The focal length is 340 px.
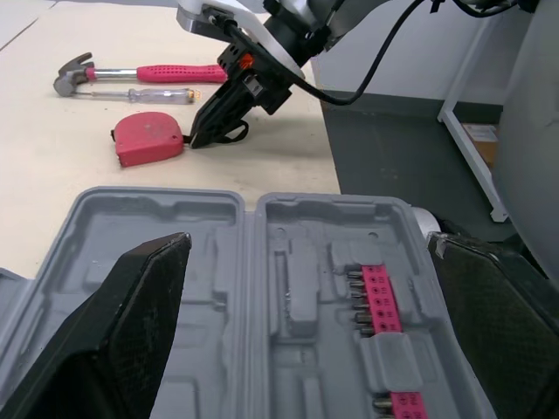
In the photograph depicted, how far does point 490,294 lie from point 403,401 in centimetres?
12.7

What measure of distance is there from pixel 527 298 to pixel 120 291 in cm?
7.6

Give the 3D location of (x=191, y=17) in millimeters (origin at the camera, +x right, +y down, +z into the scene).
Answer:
(-64, -136, 239)

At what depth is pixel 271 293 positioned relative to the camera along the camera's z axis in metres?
0.204

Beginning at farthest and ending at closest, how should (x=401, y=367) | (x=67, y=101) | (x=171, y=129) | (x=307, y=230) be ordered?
(x=67, y=101), (x=171, y=129), (x=307, y=230), (x=401, y=367)

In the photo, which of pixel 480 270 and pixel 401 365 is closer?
pixel 480 270

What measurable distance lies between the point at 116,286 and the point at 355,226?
218mm

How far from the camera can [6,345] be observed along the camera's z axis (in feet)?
0.549

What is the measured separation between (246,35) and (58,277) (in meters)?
0.210

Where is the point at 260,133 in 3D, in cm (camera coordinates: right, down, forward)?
(-2.3, -7.7, 34.7)

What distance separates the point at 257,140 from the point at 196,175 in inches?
2.95

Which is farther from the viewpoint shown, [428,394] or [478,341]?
[428,394]

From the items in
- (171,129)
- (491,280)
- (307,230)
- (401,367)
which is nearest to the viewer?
(491,280)

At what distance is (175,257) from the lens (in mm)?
88

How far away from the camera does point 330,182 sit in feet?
1.002

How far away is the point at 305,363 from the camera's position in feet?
0.633

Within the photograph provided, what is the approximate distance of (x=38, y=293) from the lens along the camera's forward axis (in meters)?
0.189

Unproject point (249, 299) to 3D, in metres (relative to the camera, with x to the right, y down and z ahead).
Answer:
(-0.019, 0.051, 0.197)

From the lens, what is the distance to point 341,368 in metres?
0.191

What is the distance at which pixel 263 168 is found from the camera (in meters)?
0.311

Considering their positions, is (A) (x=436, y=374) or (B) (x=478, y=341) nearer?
(B) (x=478, y=341)

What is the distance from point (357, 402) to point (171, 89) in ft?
1.186

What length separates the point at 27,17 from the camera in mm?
489
